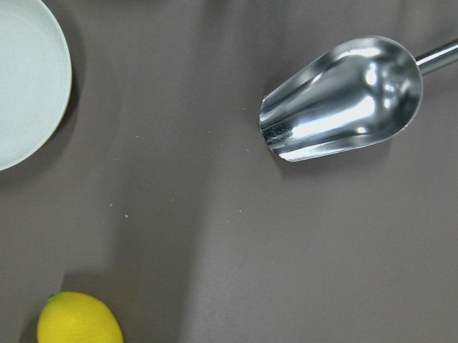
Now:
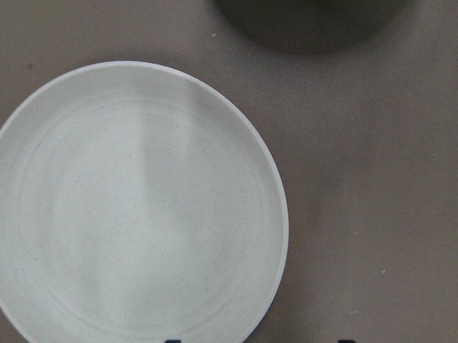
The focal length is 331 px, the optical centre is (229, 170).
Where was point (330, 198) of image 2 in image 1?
[113, 85]
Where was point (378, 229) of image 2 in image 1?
[138, 107]
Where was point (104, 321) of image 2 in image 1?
out of view
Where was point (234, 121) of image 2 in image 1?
[57, 24]
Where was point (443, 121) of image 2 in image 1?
[184, 49]
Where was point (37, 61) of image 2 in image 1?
out of view
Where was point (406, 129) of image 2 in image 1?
[163, 50]
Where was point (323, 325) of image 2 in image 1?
[97, 164]
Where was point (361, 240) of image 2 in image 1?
[127, 113]
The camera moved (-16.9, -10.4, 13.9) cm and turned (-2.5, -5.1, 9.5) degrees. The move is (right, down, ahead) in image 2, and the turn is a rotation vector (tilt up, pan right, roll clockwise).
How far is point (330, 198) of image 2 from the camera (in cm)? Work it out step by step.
In image 1: (113, 85)
Lens distortion: small
Without the rotation = (113, 85) rotated by (2.5, 5.1, -9.5) degrees = (131, 90)
Shift in x = 131 - 330 = -199 px
Pixels from centre = 131 - 229 = -98 px
Depth = (focal length * move right - pixels from centre * move ahead) / shift = (331 * (-16.9) - (-98) * 13.9) / (-199) = (-5593.9 - (-1362.2)) / (-199) = -4231.7 / (-199) = 21.3 cm
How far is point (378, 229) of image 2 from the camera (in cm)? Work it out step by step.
In image 1: (138, 107)
Lens distortion: small
Without the rotation = (138, 107) rotated by (2.5, 5.1, -9.5) degrees = (158, 107)
Shift in x = 158 - 378 = -220 px
Pixels from centre = 158 - 229 = -71 px
Depth = (focal length * move right - pixels from centre * move ahead) / shift = (331 * (-16.9) - (-71) * 13.9) / (-220) = (-5593.9 - (-986.9)) / (-220) = -4607 / (-220) = 20.9 cm
